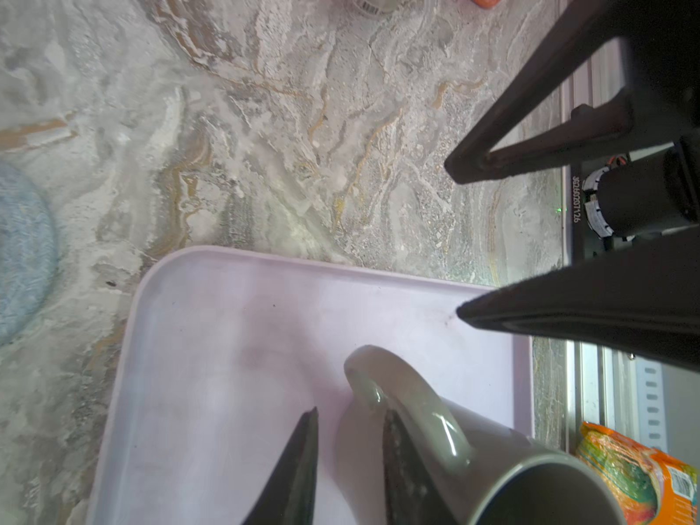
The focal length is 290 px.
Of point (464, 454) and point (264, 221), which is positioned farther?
point (264, 221)

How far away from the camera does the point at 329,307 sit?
195mm

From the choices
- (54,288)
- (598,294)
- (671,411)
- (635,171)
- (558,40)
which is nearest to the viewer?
(598,294)

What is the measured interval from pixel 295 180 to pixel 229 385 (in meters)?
0.13

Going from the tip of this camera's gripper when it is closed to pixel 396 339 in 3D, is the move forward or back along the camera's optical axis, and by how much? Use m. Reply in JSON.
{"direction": "forward", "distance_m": 0.112}

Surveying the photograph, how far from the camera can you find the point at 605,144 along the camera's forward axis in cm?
10.9

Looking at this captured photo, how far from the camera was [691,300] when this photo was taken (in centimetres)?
5.0

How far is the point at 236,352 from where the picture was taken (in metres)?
0.17

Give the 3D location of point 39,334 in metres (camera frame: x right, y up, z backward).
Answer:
(-0.157, -0.034, -0.150)

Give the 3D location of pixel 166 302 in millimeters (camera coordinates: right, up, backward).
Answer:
(-103, -21, -166)

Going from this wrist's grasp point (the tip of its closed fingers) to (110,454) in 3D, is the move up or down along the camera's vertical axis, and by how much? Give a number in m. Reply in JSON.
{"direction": "down", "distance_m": 0.039}

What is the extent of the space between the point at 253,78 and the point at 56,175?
127 millimetres

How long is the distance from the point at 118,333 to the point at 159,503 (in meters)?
0.09

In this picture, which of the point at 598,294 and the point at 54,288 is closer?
the point at 598,294

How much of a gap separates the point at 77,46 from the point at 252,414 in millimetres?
226

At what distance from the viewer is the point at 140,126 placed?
0.18 metres

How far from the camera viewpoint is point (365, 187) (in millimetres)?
219

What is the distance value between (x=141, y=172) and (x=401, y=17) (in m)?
0.24

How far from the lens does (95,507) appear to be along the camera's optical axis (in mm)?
140

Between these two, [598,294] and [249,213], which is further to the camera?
[249,213]

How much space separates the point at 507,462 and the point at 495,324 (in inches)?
1.65

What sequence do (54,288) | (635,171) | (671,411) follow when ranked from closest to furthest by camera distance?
1. (54,288)
2. (635,171)
3. (671,411)

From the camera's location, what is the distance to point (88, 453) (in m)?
0.15

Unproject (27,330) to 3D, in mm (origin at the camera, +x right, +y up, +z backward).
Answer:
(-162, -32, -149)

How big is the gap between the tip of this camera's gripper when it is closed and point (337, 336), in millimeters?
99

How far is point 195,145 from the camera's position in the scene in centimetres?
18.5

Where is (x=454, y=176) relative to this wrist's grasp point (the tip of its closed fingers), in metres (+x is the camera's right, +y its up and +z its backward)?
(0.044, 0.083, -0.030)
